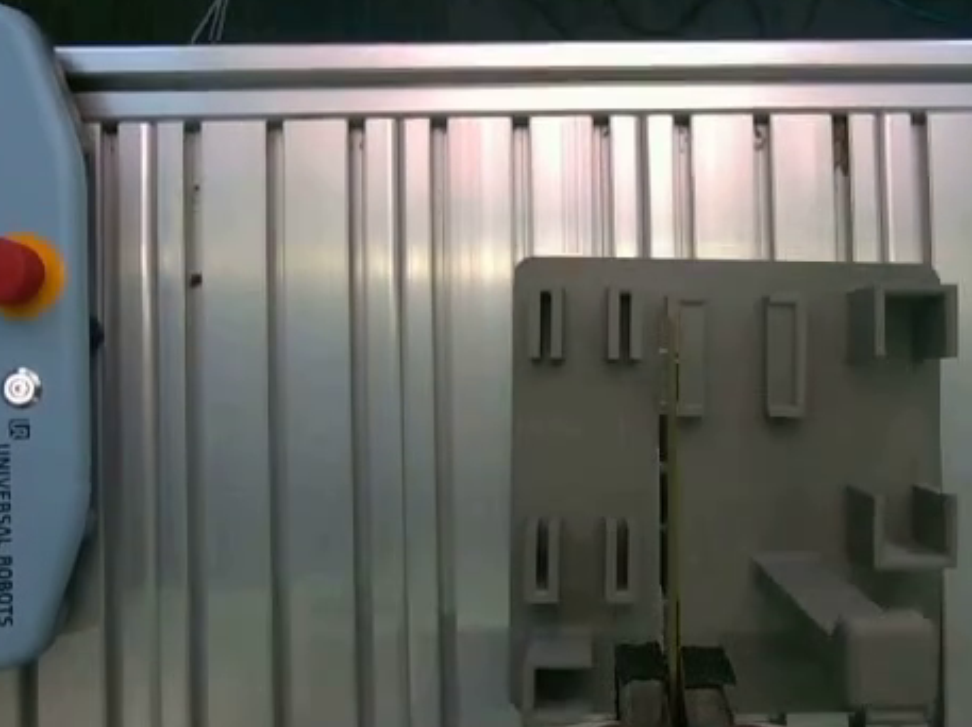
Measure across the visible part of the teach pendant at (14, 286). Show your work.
Real size ≈ 28.9 cm
Edge pixels: (14, 11), (14, 664)
Size in the image = 664 - 11 = 653 px
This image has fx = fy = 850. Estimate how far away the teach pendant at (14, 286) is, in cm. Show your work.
Distance from the camera = focal length * real size / size in the image = 850 * 28.9 / 653 = 37.6 cm
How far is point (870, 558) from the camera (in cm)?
37.2
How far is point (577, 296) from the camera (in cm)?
40.4
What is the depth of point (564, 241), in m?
0.412
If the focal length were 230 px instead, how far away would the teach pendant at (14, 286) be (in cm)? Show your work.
Distance from the camera = focal length * real size / size in the image = 230 * 28.9 / 653 = 10.2 cm
